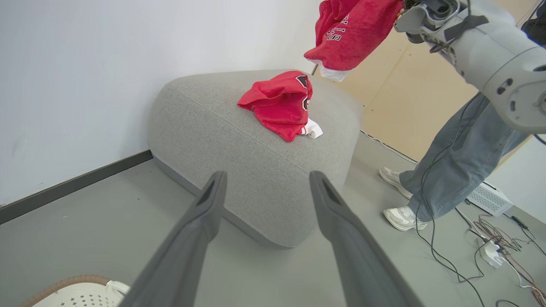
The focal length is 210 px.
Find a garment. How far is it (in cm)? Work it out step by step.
Position in the image: (277, 98)
Endpoints: (271, 79), (285, 140)
Size in pixels = √((285 - 271)² + (140 - 79)²) = 63 px
Real size ≈ 14.1 cm
Depth = focal length × real size / size in pixels = 210 × 14.1 / 63 = 47.0 cm
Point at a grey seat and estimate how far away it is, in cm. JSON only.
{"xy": [209, 137], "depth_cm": 49.8}
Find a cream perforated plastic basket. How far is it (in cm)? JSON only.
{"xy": [84, 290], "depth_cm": 30.5}
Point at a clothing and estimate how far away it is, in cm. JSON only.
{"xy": [488, 140], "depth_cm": 72.8}
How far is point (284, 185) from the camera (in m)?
0.458
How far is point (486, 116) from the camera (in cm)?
73.5
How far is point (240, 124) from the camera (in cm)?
48.5
